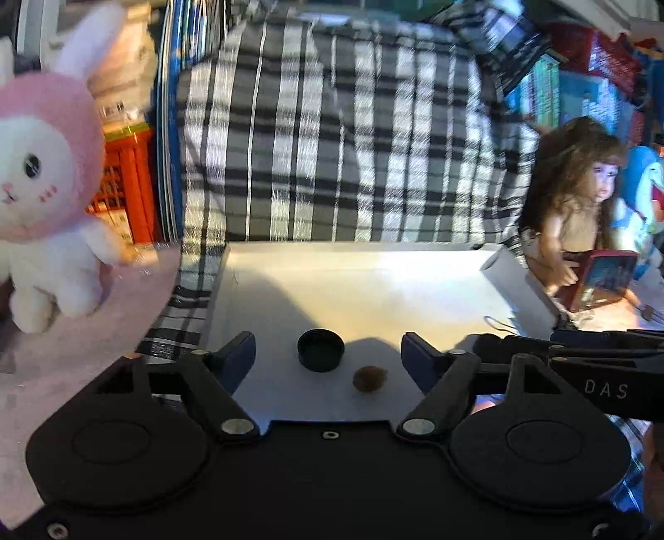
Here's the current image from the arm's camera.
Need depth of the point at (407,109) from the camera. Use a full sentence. The point at (407,109) has a depth from the camera of 281 mm.
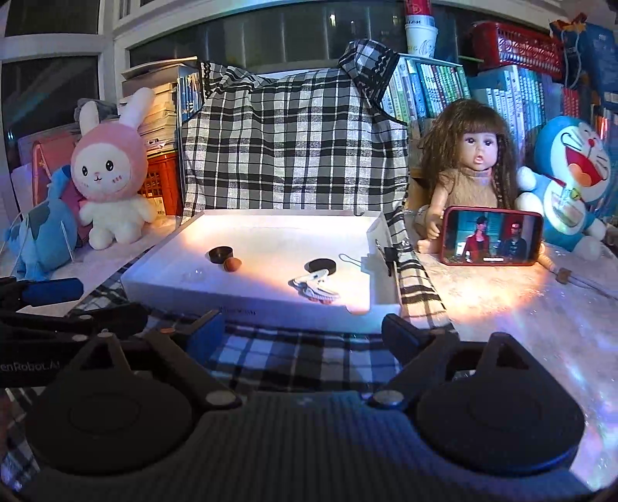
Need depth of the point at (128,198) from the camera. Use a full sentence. The point at (128,198) has a depth from the camera of 461 mm.
